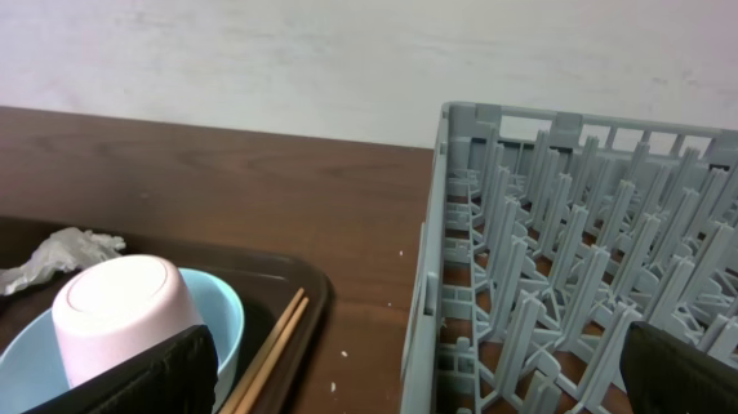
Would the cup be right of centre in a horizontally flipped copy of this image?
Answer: Yes
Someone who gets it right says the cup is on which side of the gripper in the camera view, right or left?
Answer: Left
